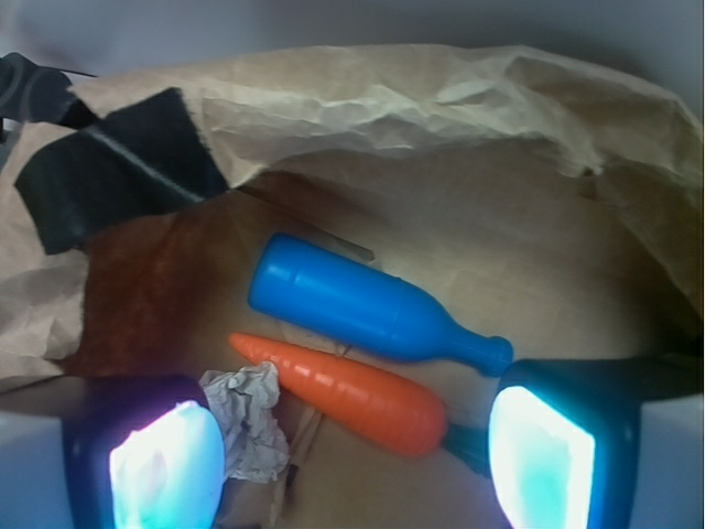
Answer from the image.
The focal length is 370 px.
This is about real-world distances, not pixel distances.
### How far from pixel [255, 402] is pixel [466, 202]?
11.7 centimeters.

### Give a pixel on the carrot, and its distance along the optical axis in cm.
[353, 395], 14.6 centimeters

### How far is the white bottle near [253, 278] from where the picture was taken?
I can't see the white bottle here.

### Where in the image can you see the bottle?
[362, 304]

